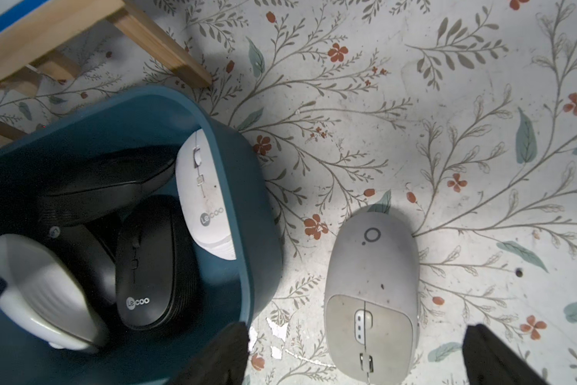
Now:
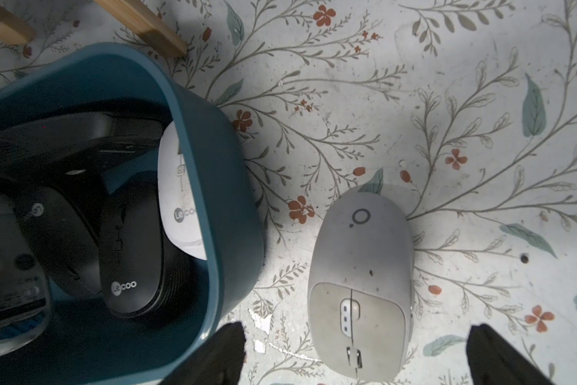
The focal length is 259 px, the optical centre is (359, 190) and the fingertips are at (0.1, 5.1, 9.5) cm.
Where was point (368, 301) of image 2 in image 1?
[380, 312]
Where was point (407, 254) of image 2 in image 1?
[413, 268]
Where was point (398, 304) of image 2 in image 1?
[406, 314]
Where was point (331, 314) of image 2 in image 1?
[346, 323]
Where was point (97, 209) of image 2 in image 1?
[113, 231]
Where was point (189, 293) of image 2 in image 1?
[197, 308]
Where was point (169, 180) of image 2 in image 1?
[190, 192]
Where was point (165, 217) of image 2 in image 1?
[190, 224]
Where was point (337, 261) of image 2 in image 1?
[351, 275]
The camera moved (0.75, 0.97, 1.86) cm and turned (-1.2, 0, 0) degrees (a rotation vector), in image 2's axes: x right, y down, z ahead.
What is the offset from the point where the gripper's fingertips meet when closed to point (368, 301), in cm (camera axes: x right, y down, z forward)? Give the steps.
In image 1: (380, 312)
Lens distortion: small
Corrected for the turn = (380, 312) rotated by (1.2, 0, 0) degrees = (380, 305)
Parallax in x = 380 - 368 = 12 px
Pixels from centre = 380 - 359 = 21 px
Depth = (focal length * move right - pixels from centre * move ahead) / parallax = (259 * 0.75 - 21 * 1.86) / 12 = (194.25 - 39.06) / 12 = 155.19 / 12 = 12.9 cm
Right of the camera ~ 0.5 cm
Down from the camera ~ 5.2 cm
From the fingertips = (right, down, depth) - fingertips = (0.5, 5.2, 12.9) - (0.1, 5.1, 9.5) = (0.4, 0.1, 3.4) cm
Would the fingertips close on that exact spot? no
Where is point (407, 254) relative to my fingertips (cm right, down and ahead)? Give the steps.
In image 1: (413, 268)
Lens distortion: small
Corrected for the turn = (413, 268) rotated by (1.2, 0, 0) degrees = (413, 262)
Parallax in y = 262 - 254 = 8 px, too small to triangulate
Estimated depth ~ 14.8 cm
Right of the camera ~ 2.7 cm
Down from the camera ~ 3.4 cm
From the fingertips = (right, down, depth) - fingertips = (2.7, 3.4, 14.8) - (0.1, 5.1, 9.5) = (2.6, -1.7, 5.3) cm
Would the fingertips close on that exact spot? no
